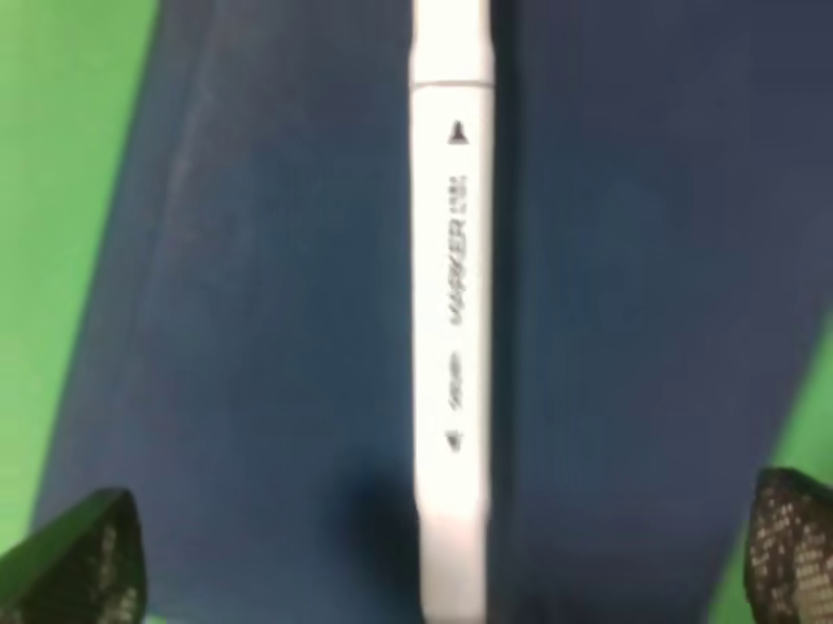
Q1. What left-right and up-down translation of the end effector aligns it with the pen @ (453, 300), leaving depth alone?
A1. right: 0.6 centimeters and up: 1.4 centimeters

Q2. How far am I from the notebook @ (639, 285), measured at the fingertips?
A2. 8.5 centimeters

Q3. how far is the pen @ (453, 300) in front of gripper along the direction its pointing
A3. 5.1 centimeters

